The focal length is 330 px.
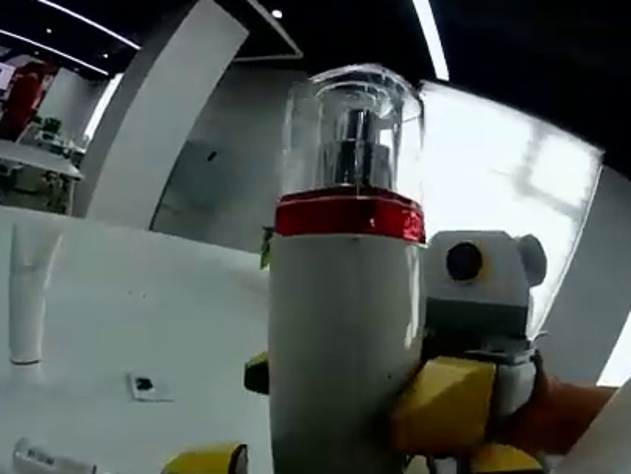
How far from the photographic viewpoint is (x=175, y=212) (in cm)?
340.0

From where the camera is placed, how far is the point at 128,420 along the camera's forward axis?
11.36 inches

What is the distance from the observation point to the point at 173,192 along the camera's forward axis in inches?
136.40

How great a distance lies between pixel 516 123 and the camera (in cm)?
226.4

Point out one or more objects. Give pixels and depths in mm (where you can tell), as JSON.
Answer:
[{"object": "small square sachet", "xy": [148, 387], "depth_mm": 364}, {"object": "white pump bottle", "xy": [335, 415], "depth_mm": 77}, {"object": "white tube", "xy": [31, 290]}]

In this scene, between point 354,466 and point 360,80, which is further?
point 360,80

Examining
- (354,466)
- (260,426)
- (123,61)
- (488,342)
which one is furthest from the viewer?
(123,61)

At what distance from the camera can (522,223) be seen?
2.128 meters

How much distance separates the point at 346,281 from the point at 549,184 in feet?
8.943

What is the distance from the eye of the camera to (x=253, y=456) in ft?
1.070

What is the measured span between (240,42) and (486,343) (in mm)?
3302

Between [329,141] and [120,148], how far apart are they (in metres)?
2.808

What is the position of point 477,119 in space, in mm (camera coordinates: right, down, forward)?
(1309, -1043, 2410)

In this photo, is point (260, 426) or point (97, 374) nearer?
point (97, 374)

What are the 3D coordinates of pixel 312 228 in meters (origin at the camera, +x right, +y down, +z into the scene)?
(-0.001, -0.002, 0.086)

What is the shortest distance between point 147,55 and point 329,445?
3.145 metres

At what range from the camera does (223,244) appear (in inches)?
121.50

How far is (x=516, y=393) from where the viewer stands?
10.0 centimetres
